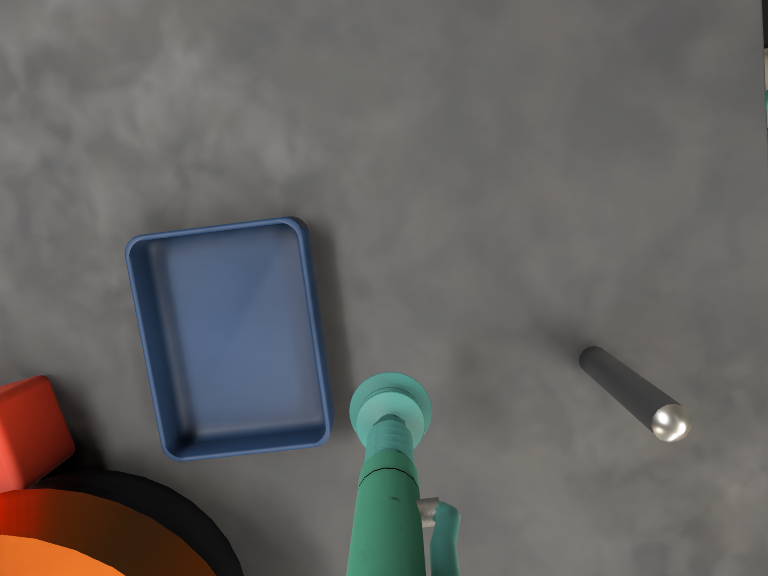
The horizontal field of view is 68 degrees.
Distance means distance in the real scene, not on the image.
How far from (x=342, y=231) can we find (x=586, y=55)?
0.505 feet

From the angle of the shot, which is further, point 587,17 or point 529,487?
point 529,487

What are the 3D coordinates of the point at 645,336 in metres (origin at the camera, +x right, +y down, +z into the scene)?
(0.143, 0.027, 0.310)

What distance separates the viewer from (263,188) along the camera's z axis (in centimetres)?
30.2

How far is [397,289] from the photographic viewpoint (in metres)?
0.309

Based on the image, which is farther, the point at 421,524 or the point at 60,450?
the point at 60,450

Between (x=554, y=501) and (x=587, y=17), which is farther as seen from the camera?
(x=554, y=501)

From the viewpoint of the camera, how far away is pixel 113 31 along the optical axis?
292 millimetres

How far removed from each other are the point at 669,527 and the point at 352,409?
223mm

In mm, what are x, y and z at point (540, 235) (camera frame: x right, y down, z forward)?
(84, -28, 303)

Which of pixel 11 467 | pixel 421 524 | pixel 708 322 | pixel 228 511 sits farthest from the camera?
pixel 228 511

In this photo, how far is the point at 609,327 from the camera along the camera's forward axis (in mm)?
310

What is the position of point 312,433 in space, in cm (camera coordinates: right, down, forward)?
(-3.9, 7.9, 30.7)

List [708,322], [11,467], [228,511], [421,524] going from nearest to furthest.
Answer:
[421,524] < [11,467] < [708,322] < [228,511]

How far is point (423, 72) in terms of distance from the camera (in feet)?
0.957

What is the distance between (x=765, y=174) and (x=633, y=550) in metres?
0.221

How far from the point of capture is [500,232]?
303mm

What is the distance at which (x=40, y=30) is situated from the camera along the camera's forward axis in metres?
0.292

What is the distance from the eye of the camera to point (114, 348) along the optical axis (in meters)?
0.317

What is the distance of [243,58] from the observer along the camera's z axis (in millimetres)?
292

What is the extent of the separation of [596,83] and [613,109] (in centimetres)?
1.6

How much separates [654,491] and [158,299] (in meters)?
0.297

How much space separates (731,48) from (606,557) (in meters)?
0.285
